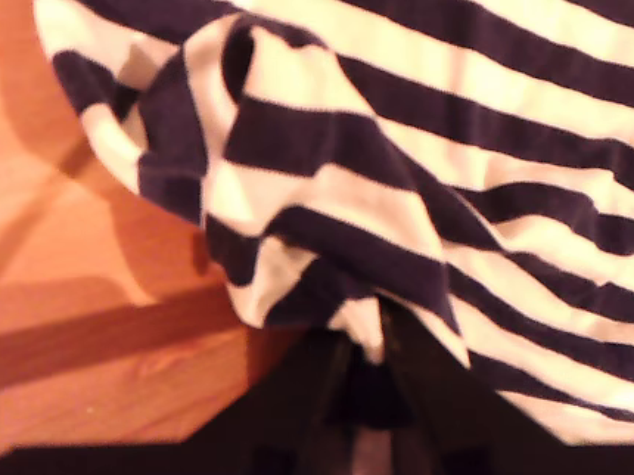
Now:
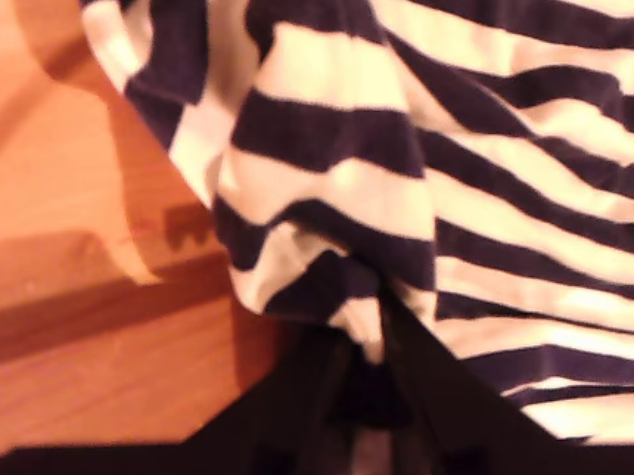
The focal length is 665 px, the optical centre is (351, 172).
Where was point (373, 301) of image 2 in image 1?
moved
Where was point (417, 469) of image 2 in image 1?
on the gripper
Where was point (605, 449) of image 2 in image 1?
on the gripper
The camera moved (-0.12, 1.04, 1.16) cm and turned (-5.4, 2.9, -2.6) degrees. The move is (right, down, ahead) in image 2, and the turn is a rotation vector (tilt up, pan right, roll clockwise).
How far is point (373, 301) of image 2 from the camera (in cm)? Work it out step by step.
Match in image 1: it moved, so can't triangulate
Depth by eye ≈ 11.9 cm
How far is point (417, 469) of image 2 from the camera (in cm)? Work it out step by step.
Match in image 1: it moves with the camera, so can't triangulate
Depth by eye ≈ 9.1 cm
